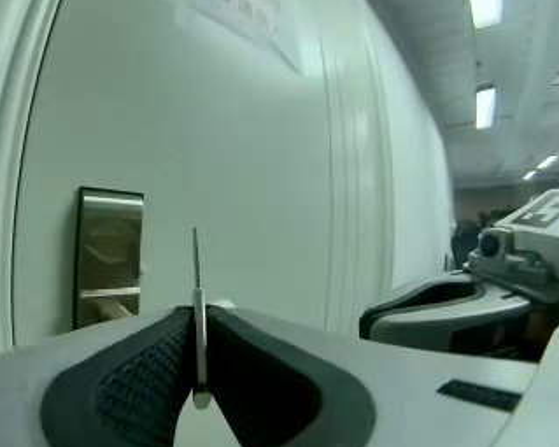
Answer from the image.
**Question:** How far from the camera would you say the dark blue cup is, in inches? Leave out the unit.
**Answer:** No dark blue cup in this image.

**Question:** Give the pixel coordinates of the lock plate.
**Answer:** <109, 255>

**Question:** Where along the depth axis is pixel <367, 90>, counting from the camera, in inches? Leave out the unit.
**Answer:** 33.0

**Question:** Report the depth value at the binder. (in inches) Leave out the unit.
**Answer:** Not visible.

